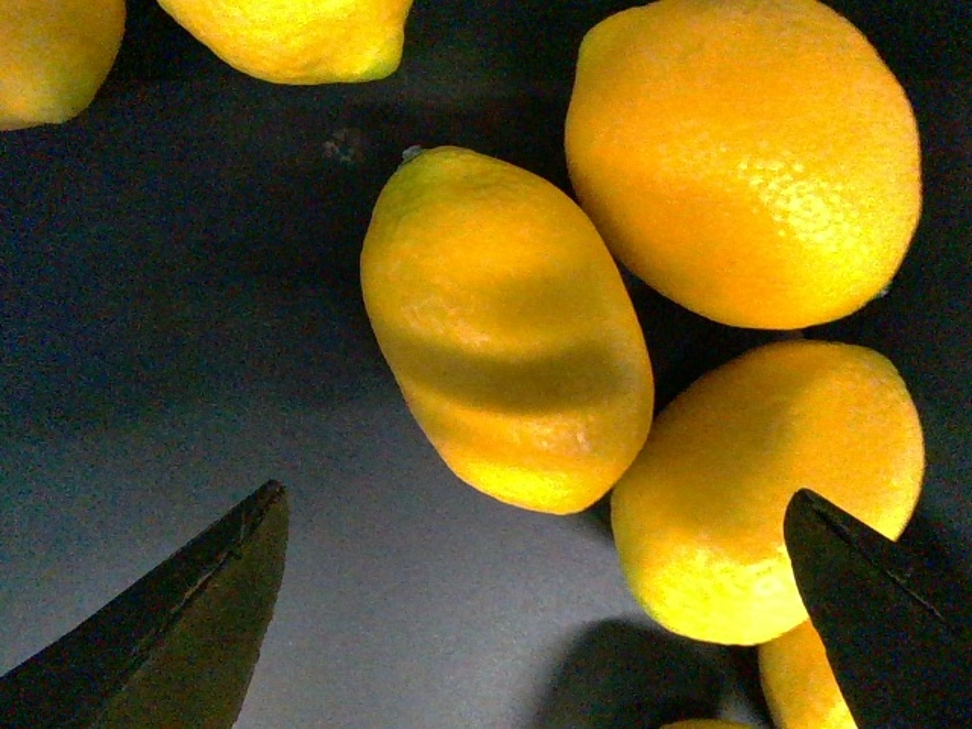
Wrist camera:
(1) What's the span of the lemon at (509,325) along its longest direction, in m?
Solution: 0.08 m
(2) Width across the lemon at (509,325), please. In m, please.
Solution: 0.05 m
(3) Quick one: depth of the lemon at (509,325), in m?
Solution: 0.11 m
